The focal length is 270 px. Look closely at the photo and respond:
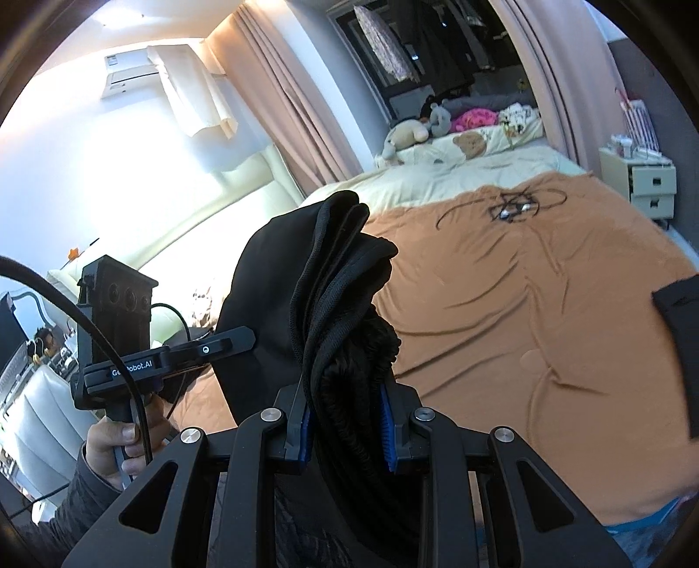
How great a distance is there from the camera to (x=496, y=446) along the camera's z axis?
0.059 meters

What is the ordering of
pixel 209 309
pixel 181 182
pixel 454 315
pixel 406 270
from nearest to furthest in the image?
pixel 454 315 → pixel 406 270 → pixel 209 309 → pixel 181 182

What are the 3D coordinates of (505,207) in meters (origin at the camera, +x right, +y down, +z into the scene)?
(0.470, -0.281, 0.694)

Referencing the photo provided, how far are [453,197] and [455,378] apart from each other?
0.781m

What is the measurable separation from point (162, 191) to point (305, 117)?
44.13 inches

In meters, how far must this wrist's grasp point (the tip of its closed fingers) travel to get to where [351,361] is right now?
0.047

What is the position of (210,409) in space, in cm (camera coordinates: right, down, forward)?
(-32.5, 25.4, 56.2)

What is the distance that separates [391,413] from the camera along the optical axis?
7.7cm

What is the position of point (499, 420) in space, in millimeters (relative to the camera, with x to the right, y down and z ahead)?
(196, 153, 296)

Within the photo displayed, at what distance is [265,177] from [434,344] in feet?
6.198

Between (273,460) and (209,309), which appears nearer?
(273,460)

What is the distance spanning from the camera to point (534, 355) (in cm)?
34.2

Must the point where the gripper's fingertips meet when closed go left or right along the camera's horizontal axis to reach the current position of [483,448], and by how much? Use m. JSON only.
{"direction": "right", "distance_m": 0.036}

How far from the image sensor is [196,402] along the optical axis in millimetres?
607

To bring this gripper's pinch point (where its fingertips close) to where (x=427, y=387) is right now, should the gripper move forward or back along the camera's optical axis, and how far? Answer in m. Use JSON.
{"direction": "forward", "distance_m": 0.268}

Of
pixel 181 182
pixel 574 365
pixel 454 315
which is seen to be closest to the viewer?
pixel 574 365

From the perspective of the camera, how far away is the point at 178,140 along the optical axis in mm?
1283

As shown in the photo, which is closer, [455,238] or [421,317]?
[421,317]

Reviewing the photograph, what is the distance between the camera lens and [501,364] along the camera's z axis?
36.4 centimetres

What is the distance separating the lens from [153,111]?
3.568 ft

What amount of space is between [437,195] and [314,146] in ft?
3.799

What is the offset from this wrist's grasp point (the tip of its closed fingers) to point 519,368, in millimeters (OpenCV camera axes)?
(250, 61, 212)

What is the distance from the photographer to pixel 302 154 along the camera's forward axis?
176.0 centimetres

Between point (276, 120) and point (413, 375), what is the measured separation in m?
1.944

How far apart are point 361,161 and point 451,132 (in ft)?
2.384

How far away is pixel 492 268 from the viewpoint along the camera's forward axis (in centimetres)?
54.5

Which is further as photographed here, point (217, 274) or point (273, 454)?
point (217, 274)
